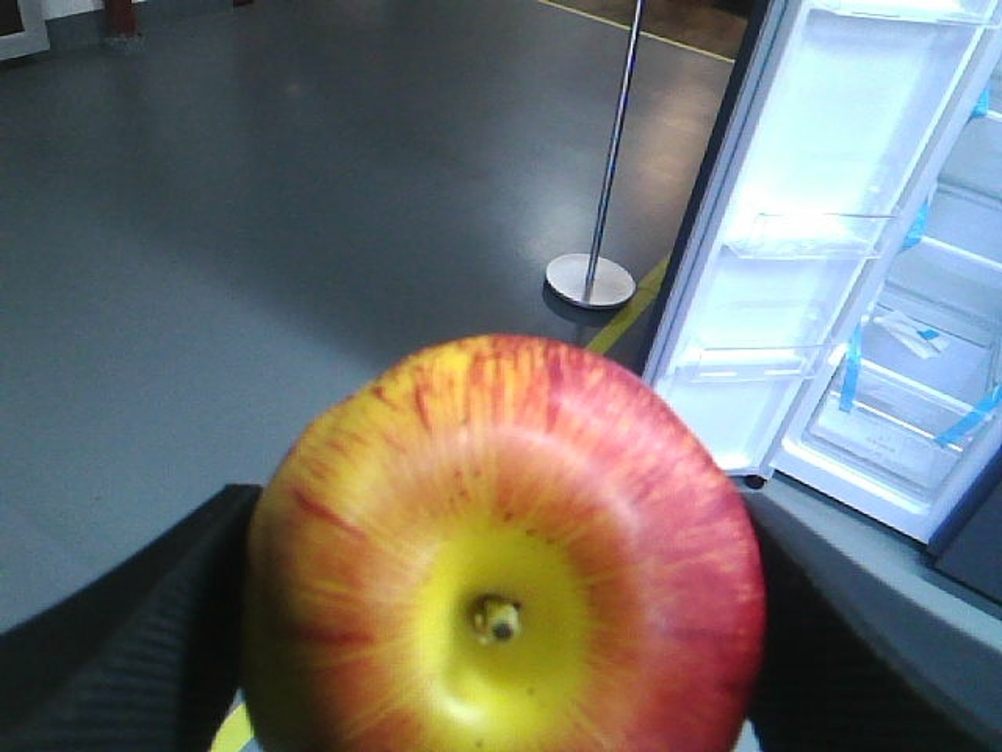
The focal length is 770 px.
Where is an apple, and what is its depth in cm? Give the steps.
Position in the image: (503, 556)
Endpoints: (249, 543), (755, 543)
Span in the image = 755 - 249 = 506 px
Physical span ≈ 6.5 cm
Depth = focal length * physical span / span in the image = 770 * 6.5 / 506 = 9.9 cm
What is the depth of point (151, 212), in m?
2.334
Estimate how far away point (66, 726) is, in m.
0.066
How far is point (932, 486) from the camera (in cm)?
165.0
